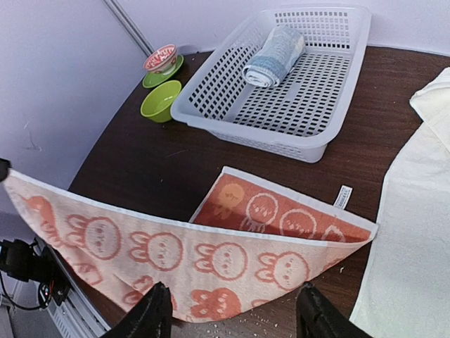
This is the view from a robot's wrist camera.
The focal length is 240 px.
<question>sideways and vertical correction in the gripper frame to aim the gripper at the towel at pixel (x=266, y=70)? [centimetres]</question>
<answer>6.5cm to the right, then 8.6cm up.</answer>
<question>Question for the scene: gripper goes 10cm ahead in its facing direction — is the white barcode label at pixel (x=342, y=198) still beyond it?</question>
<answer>Yes.</answer>
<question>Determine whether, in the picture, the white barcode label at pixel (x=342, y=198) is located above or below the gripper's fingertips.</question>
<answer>Above.</answer>
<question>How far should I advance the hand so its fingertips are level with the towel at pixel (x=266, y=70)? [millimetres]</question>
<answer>Roughly 378mm.</answer>
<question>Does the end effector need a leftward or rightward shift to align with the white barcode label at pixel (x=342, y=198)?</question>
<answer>Right.</answer>
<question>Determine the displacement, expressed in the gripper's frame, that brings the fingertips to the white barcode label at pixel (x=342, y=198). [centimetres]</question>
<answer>14.8cm to the right, then 6.6cm down, then 18.6cm forward.</answer>
